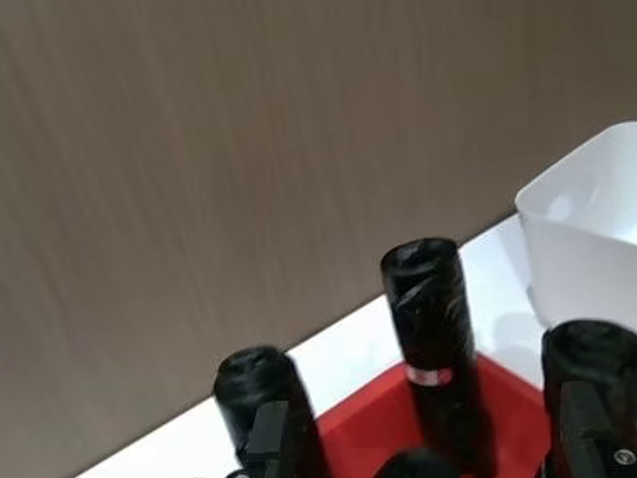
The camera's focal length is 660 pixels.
1. Any idea how far point (141,405) is from point (134,213)? Measure in inches.
approximately 6.2 inches
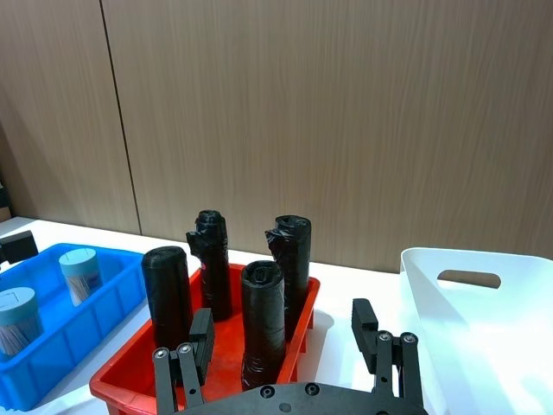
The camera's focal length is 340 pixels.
2. Any idea how far point (520,275) is from the cotton swabs at pixel (79,272)? Measure in inches.
approximately 23.9 inches
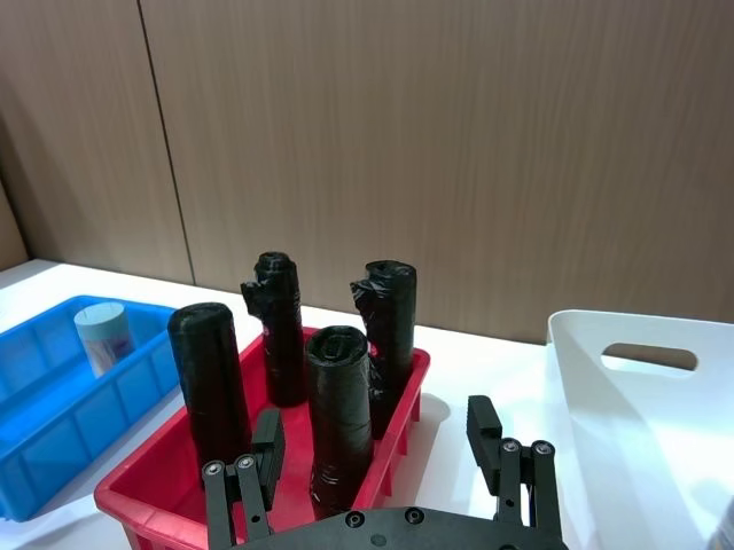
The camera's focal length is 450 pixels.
3. Any idea how far point (349,417) is from the pale blue cap at pixel (99,334)? Measure in inches.
approximately 13.2 inches
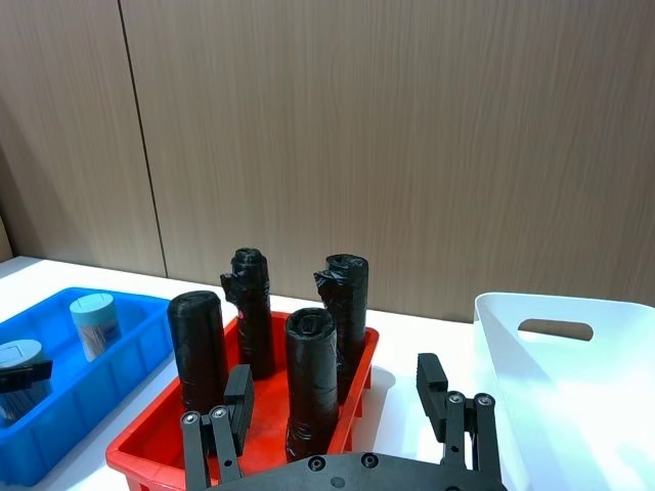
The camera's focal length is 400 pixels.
4. Any idea how far point (112,343) is from point (157,58)? Measure in inches.
approximately 16.8 inches
